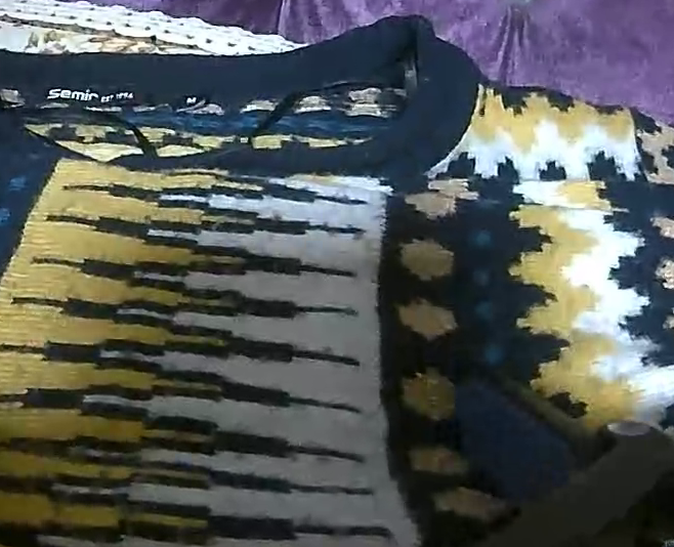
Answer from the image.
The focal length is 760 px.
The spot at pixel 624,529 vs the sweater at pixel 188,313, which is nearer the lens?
spot at pixel 624,529
